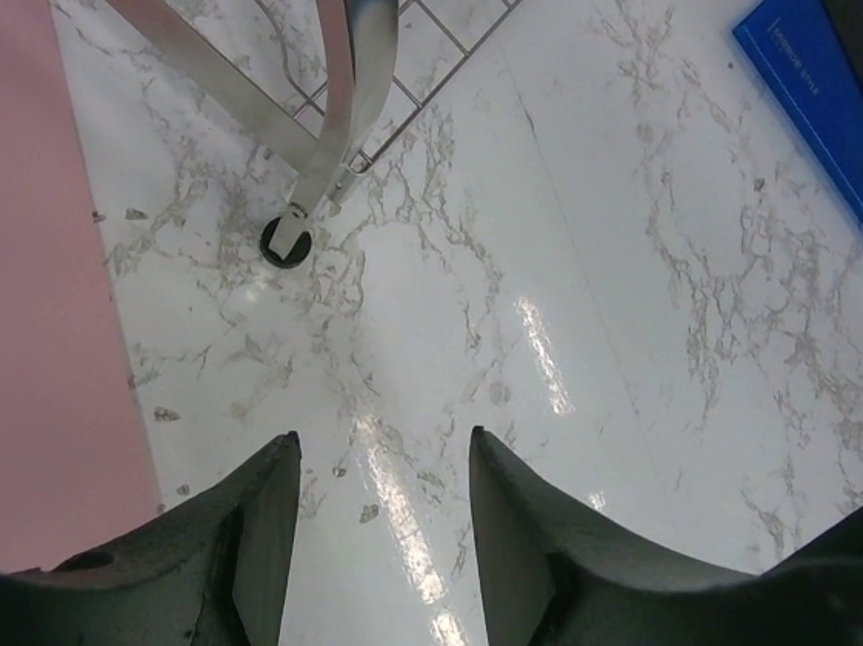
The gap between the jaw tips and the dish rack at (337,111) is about 0.089 m.
